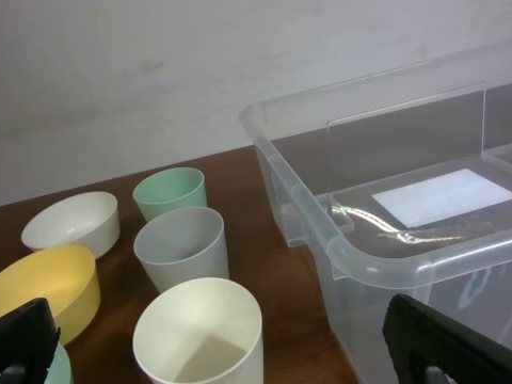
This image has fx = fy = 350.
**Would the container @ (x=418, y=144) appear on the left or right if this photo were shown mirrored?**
Left.

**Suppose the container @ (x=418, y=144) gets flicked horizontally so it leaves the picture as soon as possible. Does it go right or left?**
Right.

